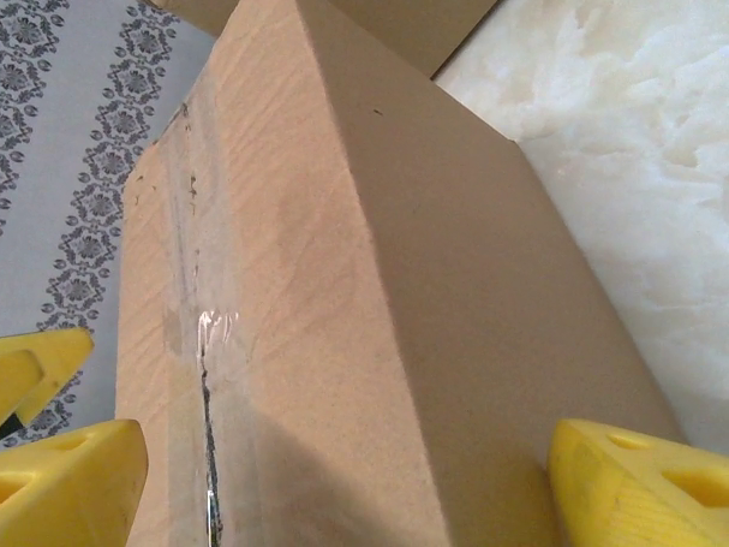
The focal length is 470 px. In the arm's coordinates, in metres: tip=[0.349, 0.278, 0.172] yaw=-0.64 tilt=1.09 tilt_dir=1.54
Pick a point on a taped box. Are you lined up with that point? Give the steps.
Taped box: at (390, 310)
Spot straight below the gripper: (348, 443)
Gap right in the image: about 0.016 m
Gap up in the image: about 0.024 m
Image right, in the arm's axes = (cos(yaw), sin(yaw)) = (cos(-0.64), sin(-0.64)) = (0.802, -0.597)
Image up, in the arm's axes = (-sin(yaw), cos(yaw)) = (0.597, 0.802)
Move = gap right * image right + gap up * image up = 0.016 * (0.802, -0.597) + 0.024 * (0.597, 0.802) = (0.027, 0.010) m
New position = tip + move = (0.349, 0.278) + (0.027, 0.010) = (0.376, 0.288) m
Distance to move = sqrt(0.027^2 + 0.010^2) = 0.029 m
Lined up (within 0.02 m)? 0.029 >= 0.02, so no
